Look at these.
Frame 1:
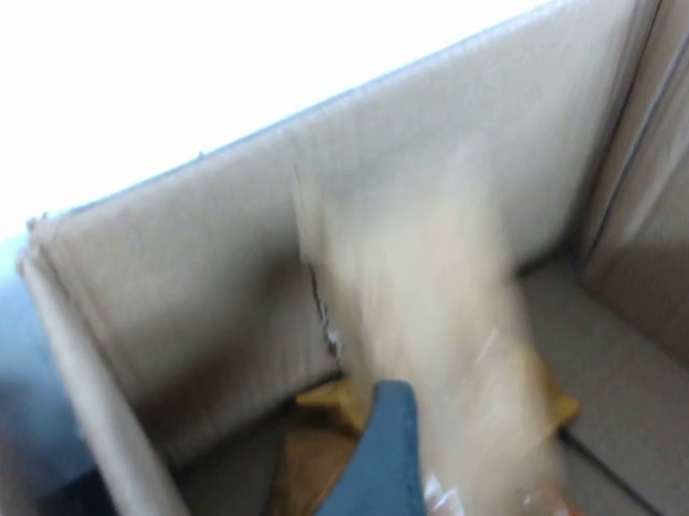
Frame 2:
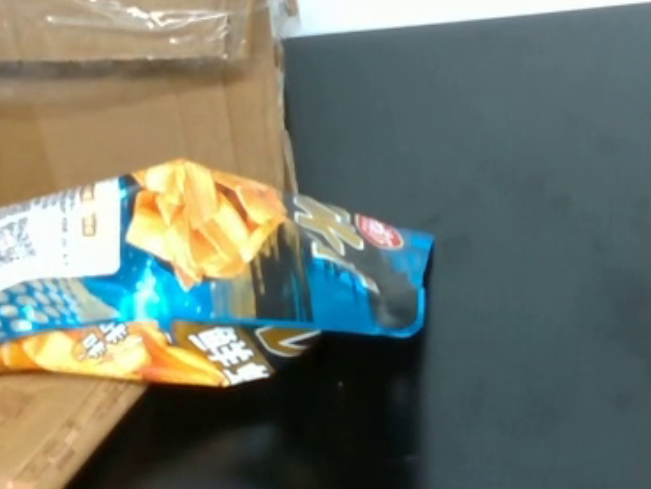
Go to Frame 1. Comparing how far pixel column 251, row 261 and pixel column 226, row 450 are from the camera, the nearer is pixel column 251, row 261.
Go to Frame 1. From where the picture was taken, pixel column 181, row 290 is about 24.5 cm away.
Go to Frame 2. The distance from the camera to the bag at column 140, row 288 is 36.9 cm.
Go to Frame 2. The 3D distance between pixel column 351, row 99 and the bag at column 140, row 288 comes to 22.2 cm.
